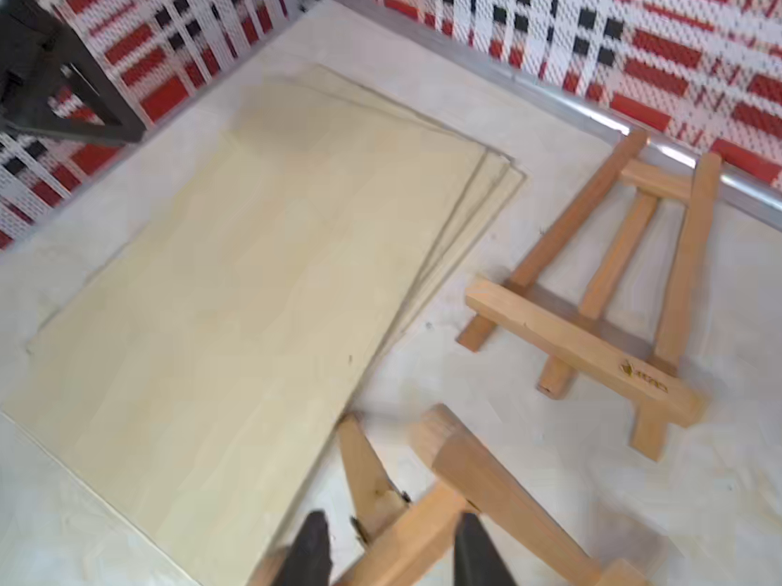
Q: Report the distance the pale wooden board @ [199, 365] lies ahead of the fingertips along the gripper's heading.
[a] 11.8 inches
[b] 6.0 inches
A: [a] 11.8 inches
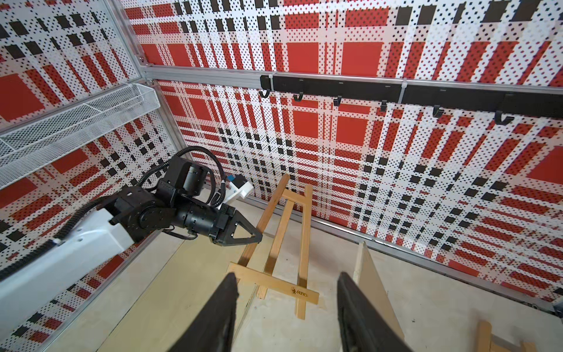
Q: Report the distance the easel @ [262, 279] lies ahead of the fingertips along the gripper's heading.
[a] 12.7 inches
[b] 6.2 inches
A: [b] 6.2 inches
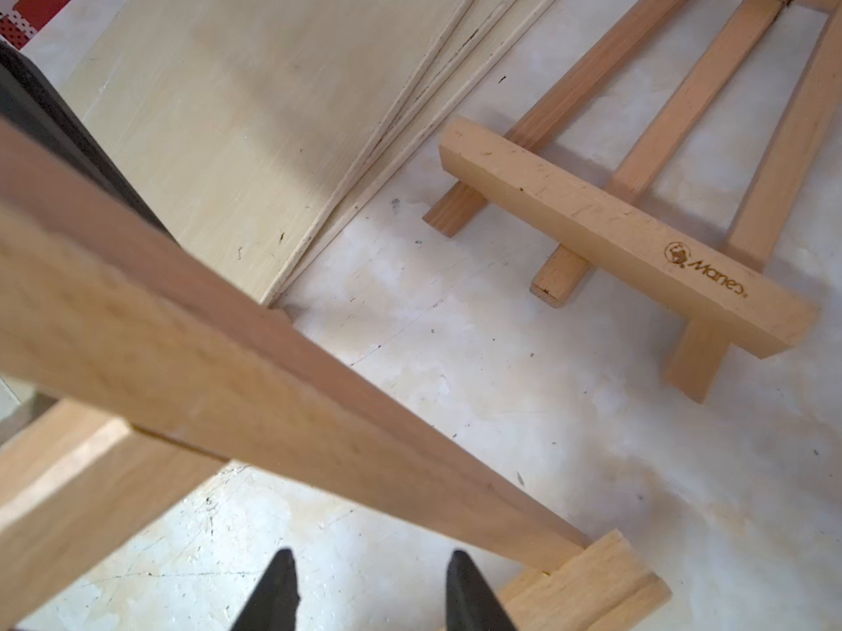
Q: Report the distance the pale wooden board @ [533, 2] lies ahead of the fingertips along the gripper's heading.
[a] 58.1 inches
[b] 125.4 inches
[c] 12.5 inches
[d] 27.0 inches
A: [c] 12.5 inches
